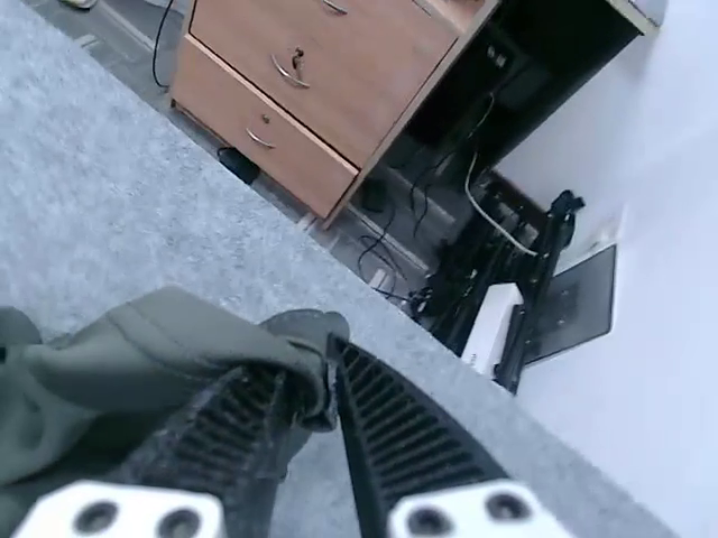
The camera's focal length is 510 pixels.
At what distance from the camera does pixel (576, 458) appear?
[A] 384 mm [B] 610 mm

A

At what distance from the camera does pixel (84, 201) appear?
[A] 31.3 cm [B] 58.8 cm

A

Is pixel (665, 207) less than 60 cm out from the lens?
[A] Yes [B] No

B

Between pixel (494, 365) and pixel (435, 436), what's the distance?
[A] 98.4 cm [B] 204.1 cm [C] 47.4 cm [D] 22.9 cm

A

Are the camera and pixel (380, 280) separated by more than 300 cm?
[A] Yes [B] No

B

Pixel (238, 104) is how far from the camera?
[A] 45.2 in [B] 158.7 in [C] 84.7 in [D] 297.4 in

A

